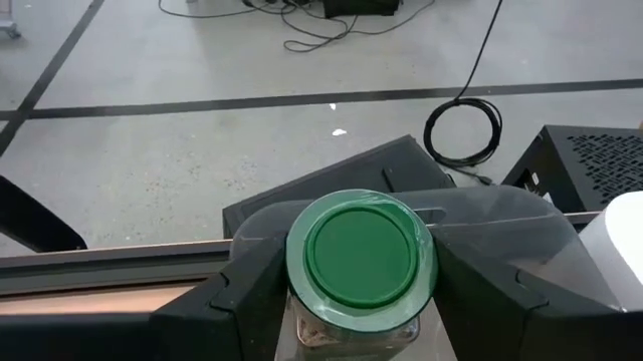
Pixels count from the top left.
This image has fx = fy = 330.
Query: The green lid at [360, 242] is how far from the camera?
Result: 9 centimeters.
Query: Could you tell me whether the green lid at [360, 242] would fit into a gap 1.4 centimeters wide?
Result: No.
